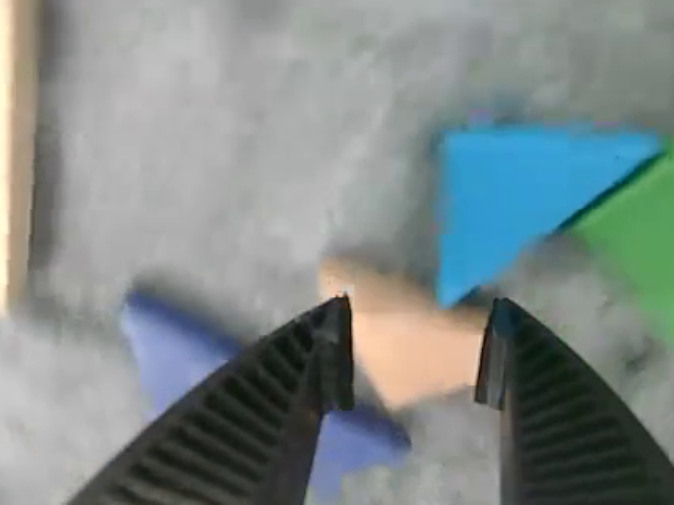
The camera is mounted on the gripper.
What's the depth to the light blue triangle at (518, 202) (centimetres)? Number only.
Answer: 12
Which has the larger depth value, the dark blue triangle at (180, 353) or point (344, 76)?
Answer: dark blue triangle at (180, 353)
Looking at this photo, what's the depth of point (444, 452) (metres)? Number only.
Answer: 0.16
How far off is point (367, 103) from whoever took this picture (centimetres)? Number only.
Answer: 12
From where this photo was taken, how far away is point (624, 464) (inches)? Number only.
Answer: 3
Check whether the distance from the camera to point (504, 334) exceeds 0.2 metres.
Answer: nope
